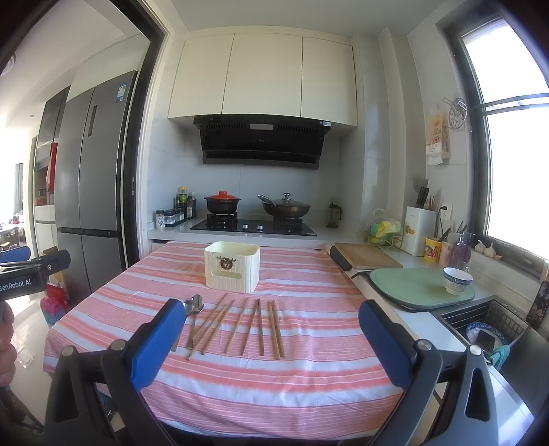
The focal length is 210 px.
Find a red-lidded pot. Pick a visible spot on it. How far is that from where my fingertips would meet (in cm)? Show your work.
Where the fingertips would meet: pixel (272, 295), depth ≈ 12.9 cm
Red-lidded pot: pixel (222, 203), depth ≈ 130.5 cm
Forward = object depth − fingertip depth = 130.5 − 12.9 = 117.6 cm
Right of the fingertips ≈ -31.1 cm
Down from the fingertips ≈ -24.9 cm
Straight-line distance = √(forward² + right² + down²) = √(117.6² + (-31.1)² + (-24.9)²) = 124.2 cm
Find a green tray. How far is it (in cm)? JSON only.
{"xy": [416, 288], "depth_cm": 51.1}
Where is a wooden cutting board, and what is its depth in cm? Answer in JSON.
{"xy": [363, 256], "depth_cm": 80.1}
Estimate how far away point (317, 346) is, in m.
0.405
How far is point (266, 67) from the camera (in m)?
1.060
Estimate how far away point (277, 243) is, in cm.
111.8
